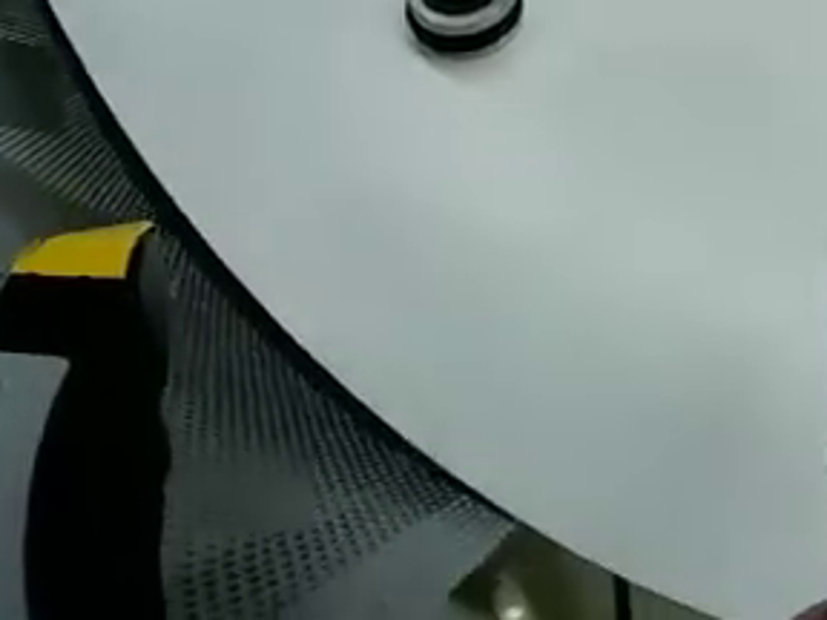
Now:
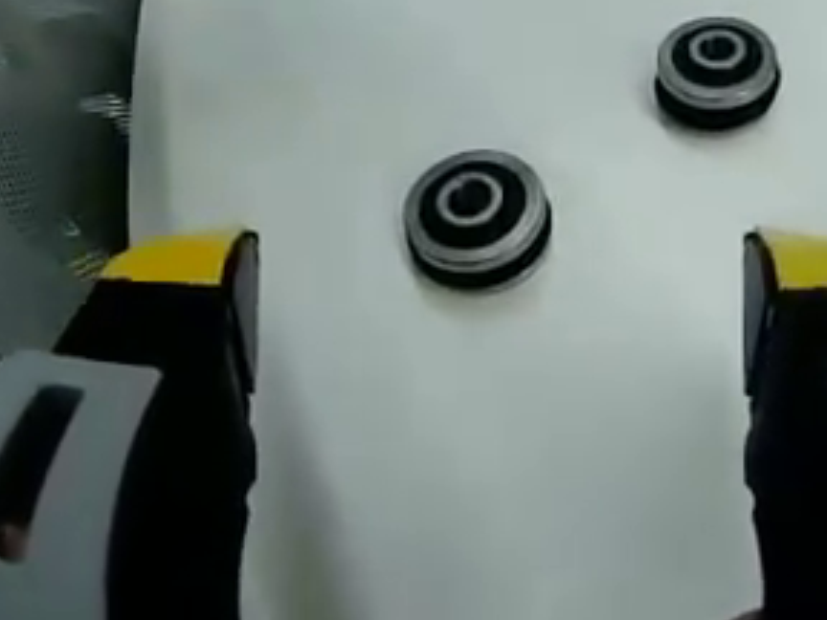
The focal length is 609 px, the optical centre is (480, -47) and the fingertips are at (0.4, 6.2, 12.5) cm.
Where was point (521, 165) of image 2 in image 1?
out of view
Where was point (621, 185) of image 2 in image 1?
out of view
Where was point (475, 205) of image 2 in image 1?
out of view
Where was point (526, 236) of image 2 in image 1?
out of view
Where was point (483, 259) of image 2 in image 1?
[478, 22]
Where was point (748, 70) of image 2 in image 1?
out of view
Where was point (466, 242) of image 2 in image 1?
[462, 10]
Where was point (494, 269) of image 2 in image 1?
[488, 29]
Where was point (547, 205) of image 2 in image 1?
out of view
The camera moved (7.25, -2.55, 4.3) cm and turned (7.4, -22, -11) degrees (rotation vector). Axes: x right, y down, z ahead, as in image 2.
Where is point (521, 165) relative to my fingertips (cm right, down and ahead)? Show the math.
In image 1: out of view, so can't triangulate
Depth ≈ 17.2 cm
Right of the camera ≈ 1.2 cm
Down from the camera ≈ 6.3 cm
Offset = (right, down, depth) − fingertips = (1.2, 6.3, 17.2) − (0.4, 6.2, 12.5) = (0.8, 0.1, 4.7) cm
Between the fingers? no
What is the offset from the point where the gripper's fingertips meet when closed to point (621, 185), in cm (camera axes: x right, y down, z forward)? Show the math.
In image 1: out of view, so can't triangulate
Depth ≈ 17.8 cm
Right of the camera ≈ 4.4 cm
Down from the camera ≈ 7.3 cm
Offset = (right, down, depth) − fingertips = (4.4, 7.3, 17.8) − (0.4, 6.2, 12.5) = (4.0, 1.1, 5.3) cm
Between the fingers? no
